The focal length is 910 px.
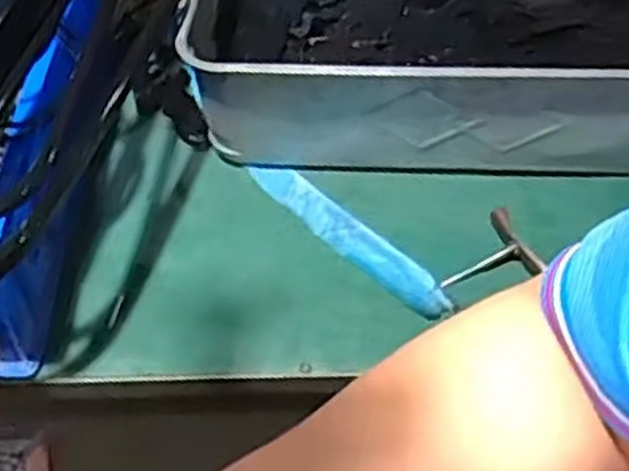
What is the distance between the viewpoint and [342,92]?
0.728m

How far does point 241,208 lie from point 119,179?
115 millimetres

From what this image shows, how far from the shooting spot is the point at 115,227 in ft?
2.537

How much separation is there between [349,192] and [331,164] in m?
0.031

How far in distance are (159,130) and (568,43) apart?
0.388 metres

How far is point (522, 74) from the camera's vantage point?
27.41 inches

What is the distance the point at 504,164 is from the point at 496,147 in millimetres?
26

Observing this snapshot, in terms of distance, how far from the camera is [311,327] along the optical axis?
72.0 cm

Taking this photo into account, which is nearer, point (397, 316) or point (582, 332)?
point (582, 332)

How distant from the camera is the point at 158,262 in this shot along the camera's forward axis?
769 mm

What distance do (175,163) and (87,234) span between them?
11.5 centimetres

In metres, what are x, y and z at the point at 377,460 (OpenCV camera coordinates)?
(0.023, 0.084, 0.338)

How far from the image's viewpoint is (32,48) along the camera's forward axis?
79.4 cm

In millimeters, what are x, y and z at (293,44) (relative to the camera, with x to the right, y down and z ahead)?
(-20, -180, 849)

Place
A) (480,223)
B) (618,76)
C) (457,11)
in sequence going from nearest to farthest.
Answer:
(618,76), (480,223), (457,11)

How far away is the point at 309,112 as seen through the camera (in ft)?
2.478

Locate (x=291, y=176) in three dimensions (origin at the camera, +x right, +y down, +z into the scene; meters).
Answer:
(-0.020, -0.053, 0.815)

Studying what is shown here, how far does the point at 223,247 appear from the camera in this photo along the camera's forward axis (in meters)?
0.776

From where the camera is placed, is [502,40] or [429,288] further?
[502,40]

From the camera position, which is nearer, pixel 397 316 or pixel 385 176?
pixel 397 316

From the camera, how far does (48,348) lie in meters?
0.708

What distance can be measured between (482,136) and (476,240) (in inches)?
3.48

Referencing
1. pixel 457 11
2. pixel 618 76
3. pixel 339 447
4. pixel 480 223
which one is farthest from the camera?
pixel 457 11
